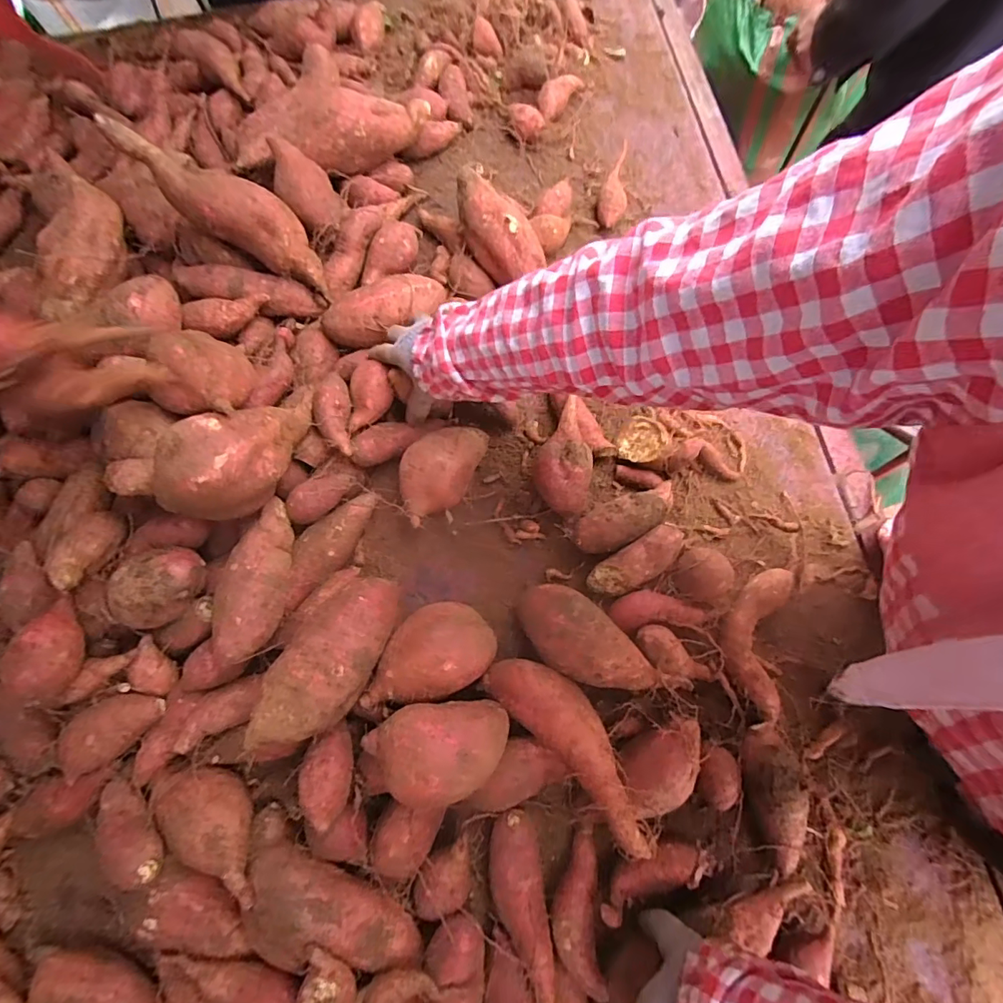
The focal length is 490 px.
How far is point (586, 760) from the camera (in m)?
0.44
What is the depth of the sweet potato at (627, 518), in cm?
54.3
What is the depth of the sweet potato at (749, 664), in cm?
50.8
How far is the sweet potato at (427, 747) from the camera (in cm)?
44.0
